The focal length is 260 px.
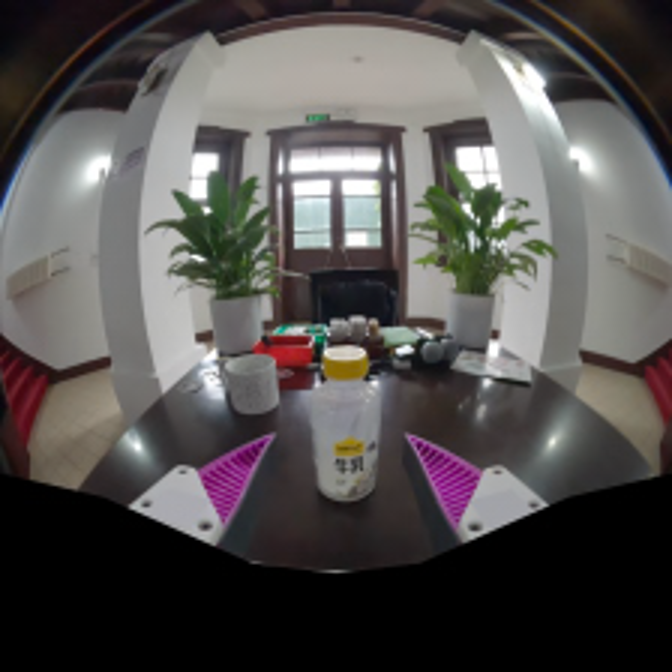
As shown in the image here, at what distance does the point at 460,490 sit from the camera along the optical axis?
8.4 cm

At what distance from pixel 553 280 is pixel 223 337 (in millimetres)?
1454

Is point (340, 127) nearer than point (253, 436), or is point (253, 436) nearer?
point (253, 436)

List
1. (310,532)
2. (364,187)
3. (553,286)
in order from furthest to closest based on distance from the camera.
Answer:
(364,187)
(553,286)
(310,532)

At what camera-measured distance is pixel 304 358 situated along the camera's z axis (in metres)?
0.616

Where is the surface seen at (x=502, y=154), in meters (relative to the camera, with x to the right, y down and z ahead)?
(1.009, -1.099, 1.040)

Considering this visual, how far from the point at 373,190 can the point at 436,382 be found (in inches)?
143.50

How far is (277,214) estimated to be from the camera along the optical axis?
3322 mm

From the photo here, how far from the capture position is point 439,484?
0.306ft

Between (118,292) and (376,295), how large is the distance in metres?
1.351

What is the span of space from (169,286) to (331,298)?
0.954 m

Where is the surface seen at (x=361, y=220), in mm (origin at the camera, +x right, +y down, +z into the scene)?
(358, -1660, 3551)

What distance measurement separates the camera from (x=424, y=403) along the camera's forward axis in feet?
1.451

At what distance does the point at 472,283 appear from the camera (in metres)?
0.698

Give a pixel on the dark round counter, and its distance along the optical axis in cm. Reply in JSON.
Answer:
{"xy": [136, 451], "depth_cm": 28.3}

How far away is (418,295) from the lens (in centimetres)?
353.8

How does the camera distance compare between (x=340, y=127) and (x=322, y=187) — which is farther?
(x=322, y=187)

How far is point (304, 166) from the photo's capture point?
330.4cm

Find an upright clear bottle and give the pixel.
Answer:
[349,427]
